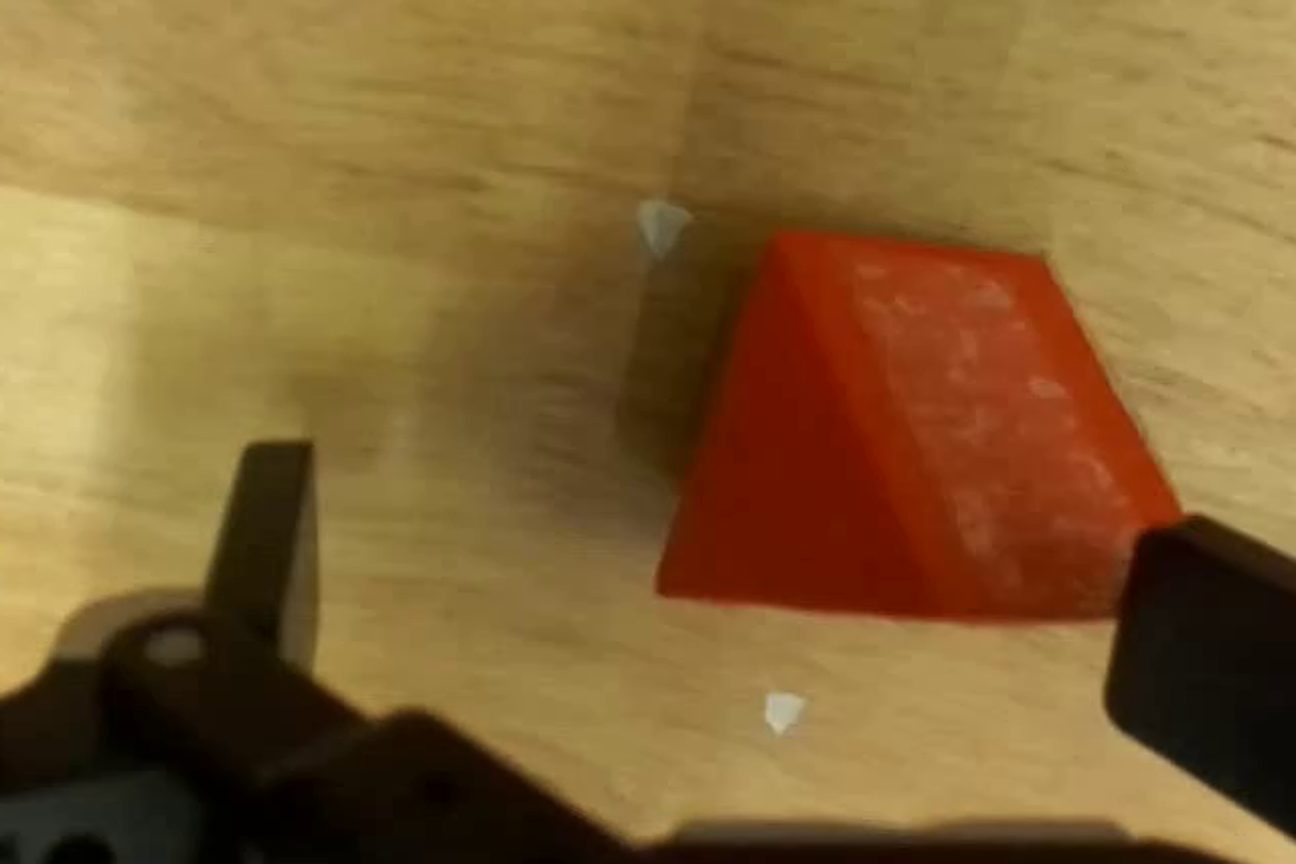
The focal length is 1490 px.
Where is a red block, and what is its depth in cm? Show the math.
Position in the image: (920, 484)
Opposite edges: (711, 411), (1149, 452)
Size in the image = √((1149 − 711)² + (452 − 411)²) = 440 px
True size ≈ 4.6 cm
Depth = focal length × true size / size in the image = 1490 × 4.6 / 440 = 15.6 cm
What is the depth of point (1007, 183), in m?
0.17
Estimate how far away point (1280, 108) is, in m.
0.17
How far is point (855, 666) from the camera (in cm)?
19.4
